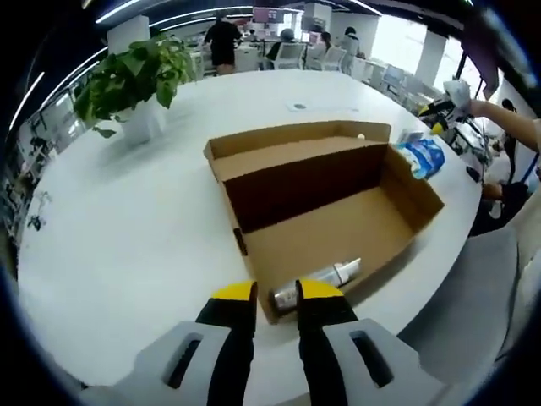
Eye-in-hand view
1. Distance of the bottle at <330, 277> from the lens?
19.0 centimetres
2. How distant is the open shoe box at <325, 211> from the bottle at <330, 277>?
11.5 centimetres
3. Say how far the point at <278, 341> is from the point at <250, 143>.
33.2 centimetres
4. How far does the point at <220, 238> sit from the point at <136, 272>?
15.4 centimetres
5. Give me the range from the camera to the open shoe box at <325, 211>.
27.8 centimetres
